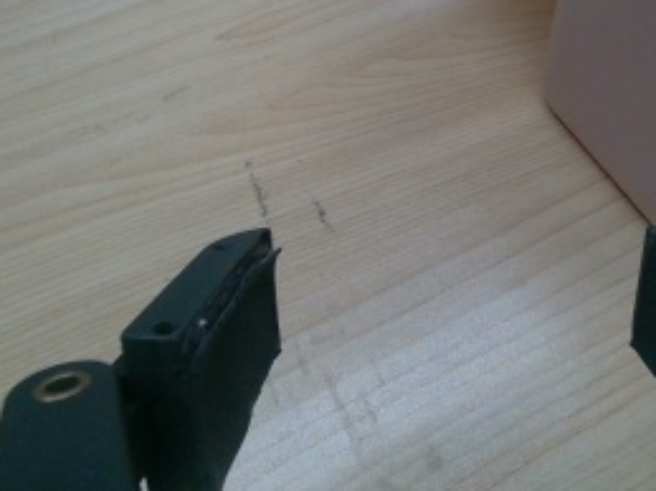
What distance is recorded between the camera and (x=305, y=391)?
191 mm

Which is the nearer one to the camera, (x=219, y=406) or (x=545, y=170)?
(x=219, y=406)

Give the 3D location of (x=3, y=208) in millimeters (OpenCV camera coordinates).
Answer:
(-135, -16, 250)

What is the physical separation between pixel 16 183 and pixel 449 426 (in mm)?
209

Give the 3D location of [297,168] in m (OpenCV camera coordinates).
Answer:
(-0.012, -0.033, 0.234)

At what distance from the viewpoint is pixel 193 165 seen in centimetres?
24.4

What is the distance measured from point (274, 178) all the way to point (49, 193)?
9.7 cm

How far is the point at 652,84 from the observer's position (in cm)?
16.1

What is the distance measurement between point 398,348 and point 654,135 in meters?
0.113

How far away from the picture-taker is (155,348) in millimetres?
71

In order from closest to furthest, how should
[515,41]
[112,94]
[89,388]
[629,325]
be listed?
[89,388]
[629,325]
[515,41]
[112,94]

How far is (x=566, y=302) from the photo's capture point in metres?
0.188

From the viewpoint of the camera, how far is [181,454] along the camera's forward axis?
0.075 m

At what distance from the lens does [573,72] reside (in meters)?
0.197

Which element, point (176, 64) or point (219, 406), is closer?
point (219, 406)

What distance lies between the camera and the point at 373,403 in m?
0.185

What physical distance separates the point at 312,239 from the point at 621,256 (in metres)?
0.117

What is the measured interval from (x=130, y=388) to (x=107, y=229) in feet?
0.580

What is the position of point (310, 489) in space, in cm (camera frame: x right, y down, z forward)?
(-0.5, 7.7, 17.7)

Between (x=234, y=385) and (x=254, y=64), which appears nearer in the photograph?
(x=234, y=385)

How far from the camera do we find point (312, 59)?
0.262 metres

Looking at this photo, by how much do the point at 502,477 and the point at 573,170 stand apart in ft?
0.395

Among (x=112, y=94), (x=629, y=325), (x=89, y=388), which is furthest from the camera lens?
(x=112, y=94)
